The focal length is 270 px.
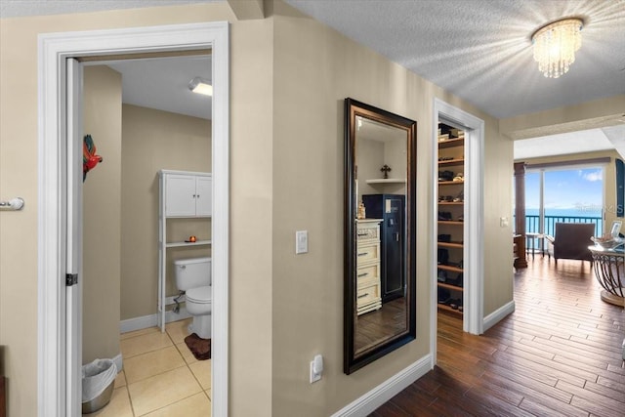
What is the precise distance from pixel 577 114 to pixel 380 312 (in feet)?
9.63

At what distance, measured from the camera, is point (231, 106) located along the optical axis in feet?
4.49

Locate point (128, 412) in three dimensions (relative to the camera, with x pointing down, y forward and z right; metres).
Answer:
(1.35, 1.79, -1.21)

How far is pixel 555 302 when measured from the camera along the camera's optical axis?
12.5ft

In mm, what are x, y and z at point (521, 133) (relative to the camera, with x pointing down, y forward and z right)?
(-905, 3268, 2520)

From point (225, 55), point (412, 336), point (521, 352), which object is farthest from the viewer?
point (521, 352)

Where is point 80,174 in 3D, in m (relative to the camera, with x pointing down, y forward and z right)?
(-0.20, 1.55, -1.33)

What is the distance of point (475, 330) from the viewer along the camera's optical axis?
9.55 feet

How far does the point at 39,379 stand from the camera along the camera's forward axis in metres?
1.44

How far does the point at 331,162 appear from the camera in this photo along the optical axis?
1617 mm

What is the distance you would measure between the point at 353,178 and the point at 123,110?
2678 millimetres

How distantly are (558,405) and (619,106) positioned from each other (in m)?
2.69

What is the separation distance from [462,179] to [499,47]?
6.15ft

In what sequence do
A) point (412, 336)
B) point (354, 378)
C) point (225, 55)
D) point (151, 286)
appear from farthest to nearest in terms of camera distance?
point (151, 286) → point (412, 336) → point (354, 378) → point (225, 55)

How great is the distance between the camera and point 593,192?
652 centimetres

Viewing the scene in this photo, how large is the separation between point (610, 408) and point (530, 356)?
2.10 feet

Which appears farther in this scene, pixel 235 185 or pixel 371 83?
pixel 371 83

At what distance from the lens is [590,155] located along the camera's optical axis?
631cm

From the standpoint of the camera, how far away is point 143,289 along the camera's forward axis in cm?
298

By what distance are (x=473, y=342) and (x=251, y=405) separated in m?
2.40

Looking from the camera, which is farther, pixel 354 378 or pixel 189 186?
pixel 189 186

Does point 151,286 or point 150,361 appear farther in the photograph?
point 151,286

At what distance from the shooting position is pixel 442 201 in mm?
3576
